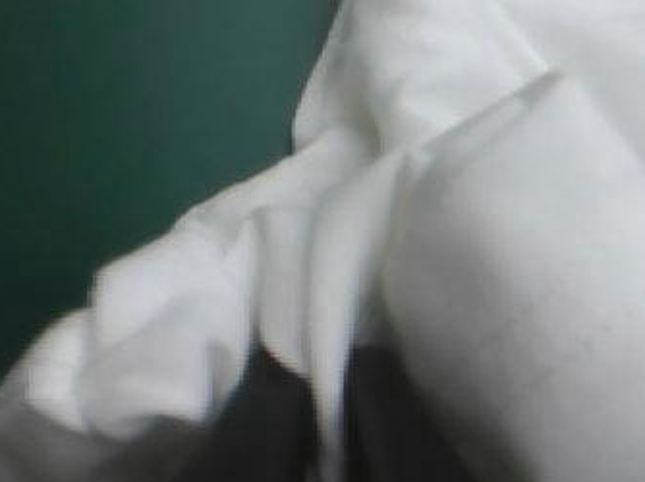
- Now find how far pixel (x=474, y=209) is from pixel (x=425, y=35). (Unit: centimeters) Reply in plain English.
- A straight line from pixel (x=425, y=35) to pixel (x=474, y=209) would be 3.5 cm long.
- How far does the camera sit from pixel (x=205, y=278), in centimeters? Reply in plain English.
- The distance from the camera to pixel (x=205, y=278) is 12.2 cm.
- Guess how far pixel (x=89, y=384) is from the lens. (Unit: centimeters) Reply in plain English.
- The camera is separated from pixel (x=89, y=384) by 11.4 cm.
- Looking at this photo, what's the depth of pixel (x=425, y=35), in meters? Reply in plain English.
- The distance from the camera to pixel (x=425, y=35) is 0.134 m.
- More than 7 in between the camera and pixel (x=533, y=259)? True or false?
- False
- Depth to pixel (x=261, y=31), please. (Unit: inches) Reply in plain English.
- Pixel (x=261, y=31) sits 5.8 in from the camera.
